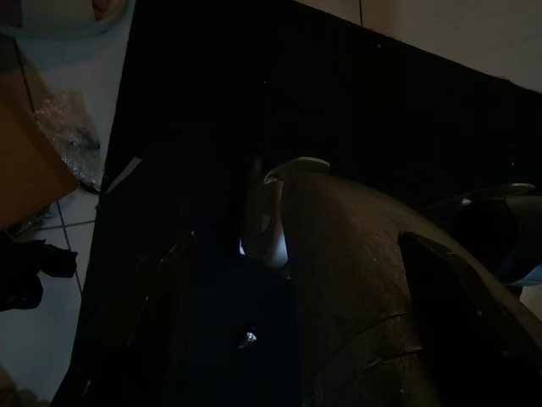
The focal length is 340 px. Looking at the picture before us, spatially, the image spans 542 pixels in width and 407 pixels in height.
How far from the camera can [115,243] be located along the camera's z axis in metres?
0.624

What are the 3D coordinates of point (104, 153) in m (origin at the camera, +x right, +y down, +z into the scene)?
(-0.294, -0.090, 0.593)

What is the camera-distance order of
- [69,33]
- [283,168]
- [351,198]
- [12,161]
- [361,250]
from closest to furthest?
[361,250], [351,198], [283,168], [12,161], [69,33]

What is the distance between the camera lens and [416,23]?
0.671 meters

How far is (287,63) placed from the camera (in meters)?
0.633

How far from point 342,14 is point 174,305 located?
0.691 m

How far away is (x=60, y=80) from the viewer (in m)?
0.563

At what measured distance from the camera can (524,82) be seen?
29.62 inches

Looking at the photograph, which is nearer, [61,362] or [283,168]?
[283,168]

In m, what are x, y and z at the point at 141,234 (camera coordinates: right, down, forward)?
(-0.243, 0.057, 0.630)

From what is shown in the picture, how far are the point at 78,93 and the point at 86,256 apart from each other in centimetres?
28.9

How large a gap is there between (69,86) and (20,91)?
0.075 m

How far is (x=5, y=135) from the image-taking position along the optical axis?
1.497 ft

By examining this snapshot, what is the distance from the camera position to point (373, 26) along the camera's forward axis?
2.144ft

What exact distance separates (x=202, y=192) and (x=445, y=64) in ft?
1.863

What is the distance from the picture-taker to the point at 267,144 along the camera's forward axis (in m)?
0.647

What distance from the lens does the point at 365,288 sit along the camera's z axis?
115mm

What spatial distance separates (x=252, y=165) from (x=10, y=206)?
1.237 feet

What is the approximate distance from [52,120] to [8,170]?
0.140 metres

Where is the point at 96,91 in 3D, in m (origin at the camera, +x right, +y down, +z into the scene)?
(-0.300, -0.194, 0.577)

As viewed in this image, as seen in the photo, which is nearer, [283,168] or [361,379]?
[361,379]

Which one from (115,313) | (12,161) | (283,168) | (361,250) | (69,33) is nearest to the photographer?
(115,313)

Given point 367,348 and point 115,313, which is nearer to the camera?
point 115,313
